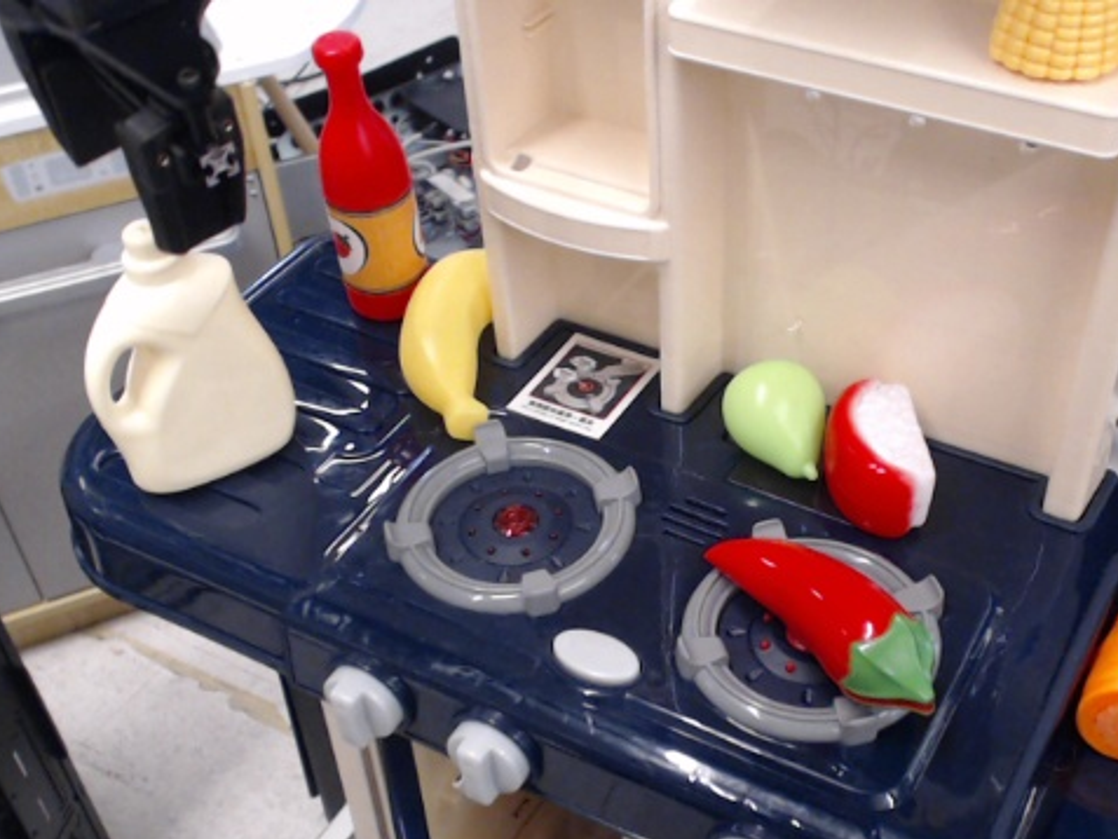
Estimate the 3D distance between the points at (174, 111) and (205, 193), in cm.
3.9
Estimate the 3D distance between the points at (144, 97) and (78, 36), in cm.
2.2
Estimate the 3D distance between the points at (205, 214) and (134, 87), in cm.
4.0
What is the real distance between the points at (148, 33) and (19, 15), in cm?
5.4
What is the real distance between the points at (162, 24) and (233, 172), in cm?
4.1
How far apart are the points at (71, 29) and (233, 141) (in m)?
0.047
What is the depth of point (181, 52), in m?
0.373
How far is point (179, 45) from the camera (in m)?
0.375
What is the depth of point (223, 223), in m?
0.426
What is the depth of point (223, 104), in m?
0.385
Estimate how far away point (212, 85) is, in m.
0.368
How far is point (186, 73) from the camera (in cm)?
36.9
